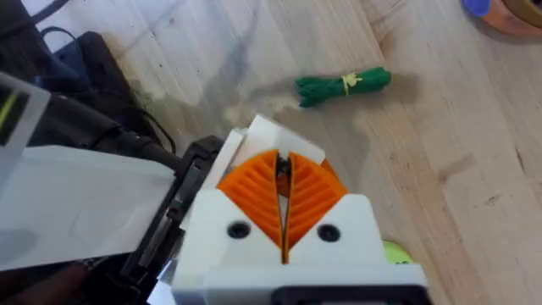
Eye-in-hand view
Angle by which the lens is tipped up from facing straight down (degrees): 14
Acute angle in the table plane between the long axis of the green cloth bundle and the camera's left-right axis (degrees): 11
